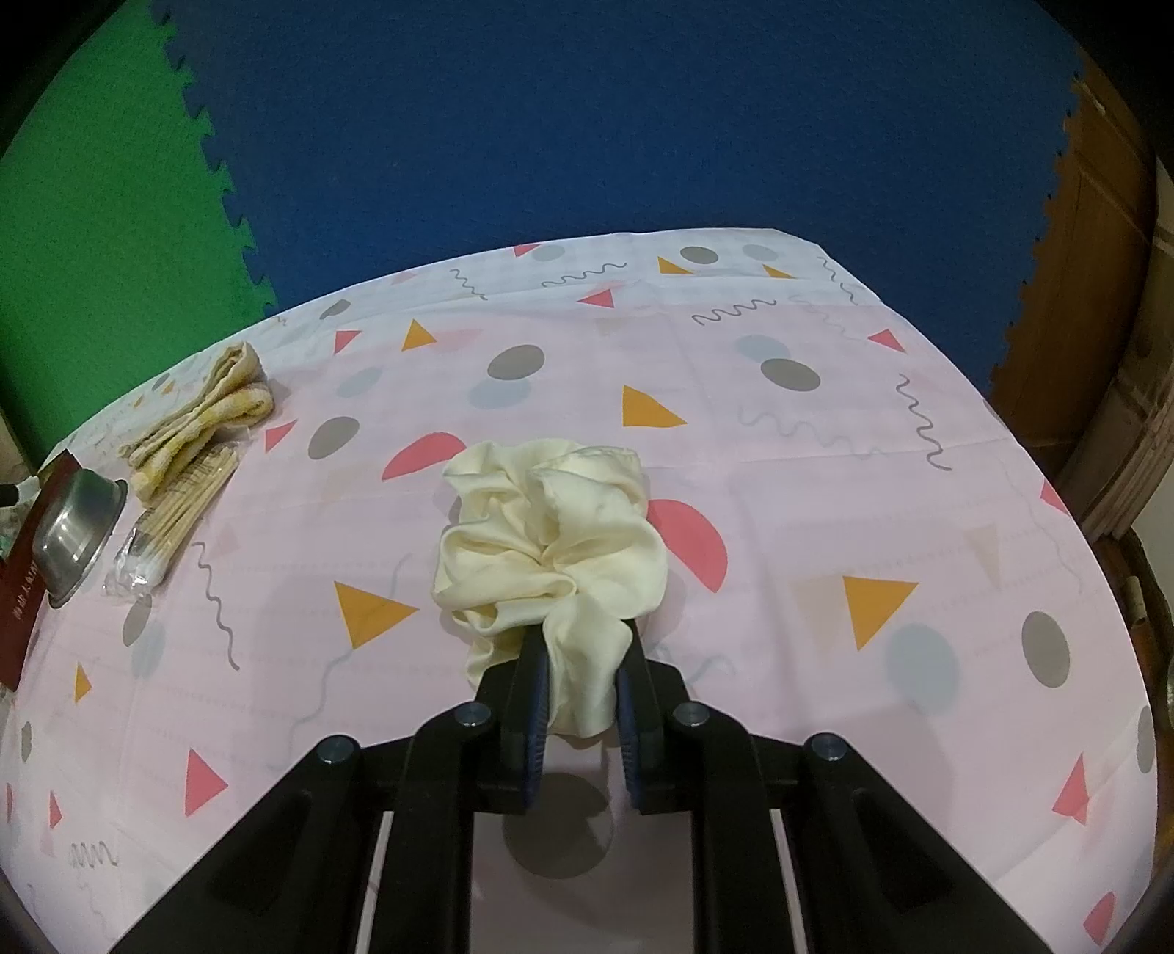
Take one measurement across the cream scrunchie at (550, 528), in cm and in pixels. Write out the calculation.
Real size ≈ 6.4 cm
Edges: (434, 575), (663, 597)
Apparent size = √((663 − 434)² + (597 − 575)²) = 230 px
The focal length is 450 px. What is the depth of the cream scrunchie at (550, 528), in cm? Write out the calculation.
Depth = focal length × real size ÷ apparent size = 450 × 6.4 ÷ 230 = 12.5 cm
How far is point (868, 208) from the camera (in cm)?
32.3
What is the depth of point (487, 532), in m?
0.12
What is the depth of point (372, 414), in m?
0.22
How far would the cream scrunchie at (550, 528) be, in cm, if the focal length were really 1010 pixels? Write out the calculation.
Depth = focal length × real size ÷ apparent size = 1010 × 6.4 ÷ 230 = 28.1 cm
